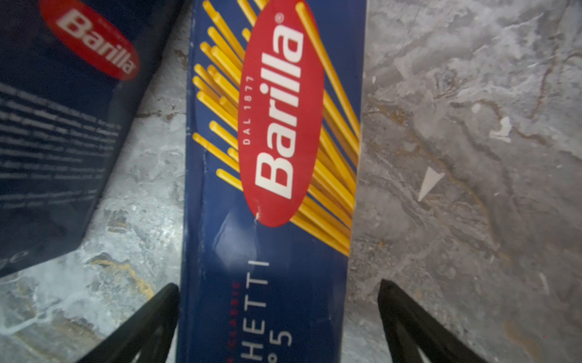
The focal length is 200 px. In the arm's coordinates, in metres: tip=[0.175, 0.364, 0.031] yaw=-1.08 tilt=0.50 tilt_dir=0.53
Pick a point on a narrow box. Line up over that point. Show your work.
Narrow box: pixel (276, 141)
Spot straight below the gripper: (280, 294)
Offset right in the picture: about -0.001 m
Offset up in the picture: about 0.063 m
Picture right, in the arm's axes = (cos(yaw), sin(yaw)) = (cos(-1.08), sin(-1.08)) = (0.471, -0.882)
Picture up, in the arm's axes = (-sin(yaw), cos(yaw)) = (0.882, 0.471)
Move = offset right * picture right + offset up * picture up = -0.001 * (0.471, -0.882) + 0.063 * (0.882, 0.471) = (0.055, 0.031) m
New position = tip + move = (0.175, 0.364) + (0.055, 0.031) = (0.230, 0.395) m
Length of the move = sqrt(0.055^2 + 0.031^2) = 0.063 m
Lined up before moving (within 0.02 m)? 0.063 >= 0.02, so no
